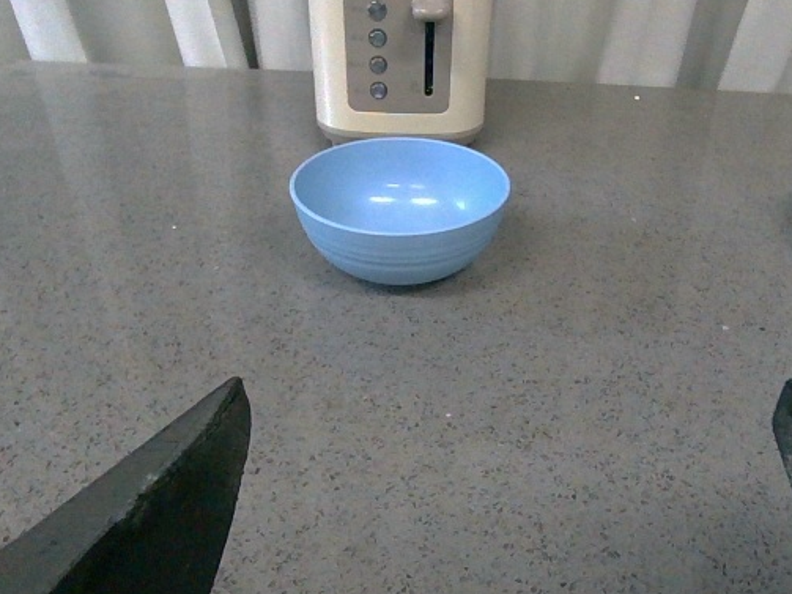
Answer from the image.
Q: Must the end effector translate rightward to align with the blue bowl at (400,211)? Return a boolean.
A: False
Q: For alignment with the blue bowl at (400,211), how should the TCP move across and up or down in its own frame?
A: 1.6 in left, 4.8 in down
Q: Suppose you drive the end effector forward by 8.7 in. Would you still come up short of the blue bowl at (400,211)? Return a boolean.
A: True
